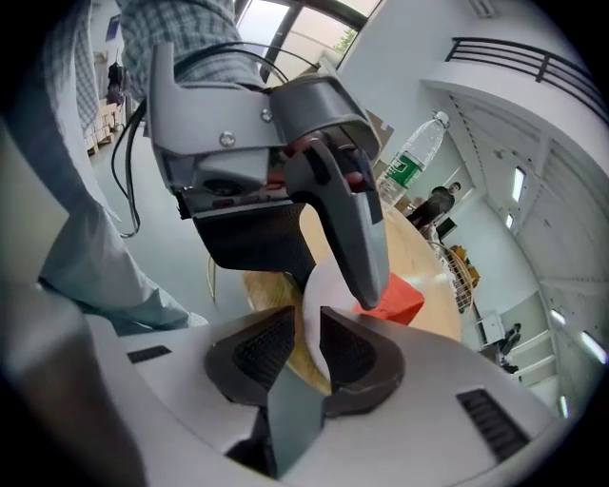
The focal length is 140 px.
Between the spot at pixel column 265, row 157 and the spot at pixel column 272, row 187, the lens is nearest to the spot at pixel column 265, row 157.
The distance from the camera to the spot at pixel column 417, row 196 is 325.6 cm.
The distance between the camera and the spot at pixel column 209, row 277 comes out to 62.7 cm.
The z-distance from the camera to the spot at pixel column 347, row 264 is 9.6 cm.
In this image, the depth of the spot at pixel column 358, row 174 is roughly 9.1 cm.
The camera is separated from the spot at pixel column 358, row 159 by 9.2 cm.
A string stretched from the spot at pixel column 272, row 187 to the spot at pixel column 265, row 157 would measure 4.3 cm.
